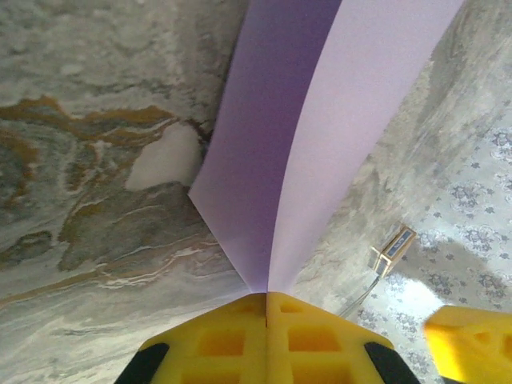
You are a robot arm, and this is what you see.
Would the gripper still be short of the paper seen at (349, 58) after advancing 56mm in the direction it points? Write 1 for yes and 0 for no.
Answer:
0
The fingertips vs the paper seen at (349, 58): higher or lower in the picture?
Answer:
lower
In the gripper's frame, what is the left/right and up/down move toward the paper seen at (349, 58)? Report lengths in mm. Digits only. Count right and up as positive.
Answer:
27, 67
